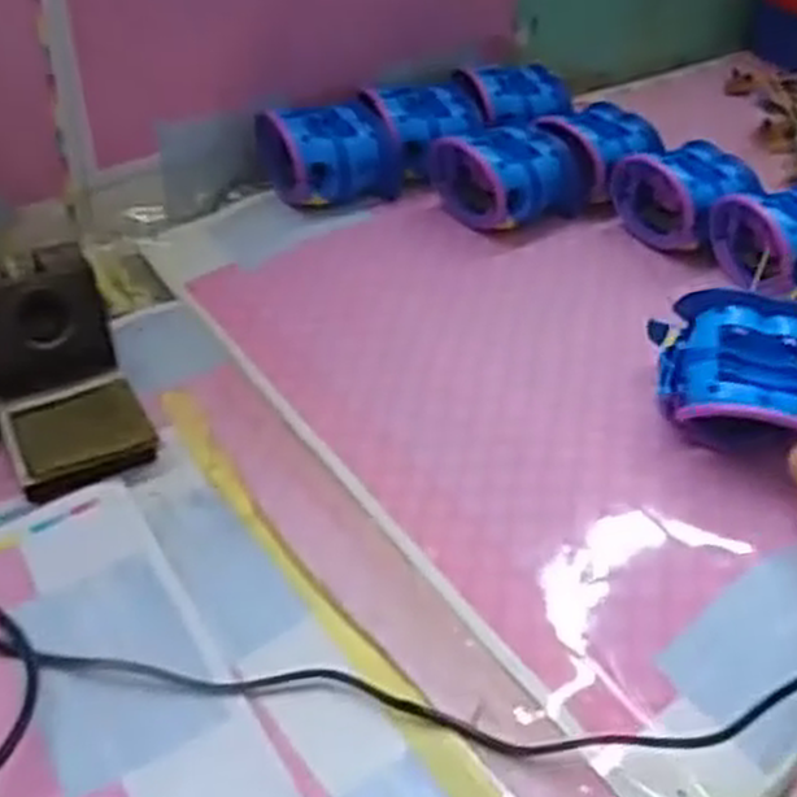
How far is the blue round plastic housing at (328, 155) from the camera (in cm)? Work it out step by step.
Endpoints: (259, 154), (399, 154)
Actual span ≈ 10.7 cm
Apparent span = 399 − 259 = 140 px
Focal length ≈ 1030 px
Depth = focal length × actual span ÷ apparent span = 1030 × 10.7 ÷ 140 = 78.7 cm
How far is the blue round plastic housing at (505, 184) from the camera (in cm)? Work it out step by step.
Endpoints: (430, 178), (583, 178)
Actual span ≈ 11.7 cm
Apparent span = 583 − 430 = 153 px
Depth = focal length × actual span ÷ apparent span = 1030 × 11.7 ÷ 153 = 78.8 cm
